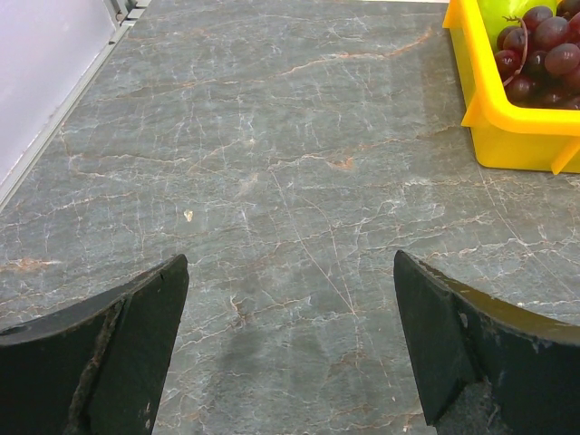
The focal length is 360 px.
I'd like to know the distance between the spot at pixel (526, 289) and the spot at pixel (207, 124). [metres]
0.275 m
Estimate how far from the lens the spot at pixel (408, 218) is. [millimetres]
252 mm
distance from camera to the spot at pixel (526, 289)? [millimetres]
219 mm
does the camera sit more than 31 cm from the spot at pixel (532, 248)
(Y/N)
N
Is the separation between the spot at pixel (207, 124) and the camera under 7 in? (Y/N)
N
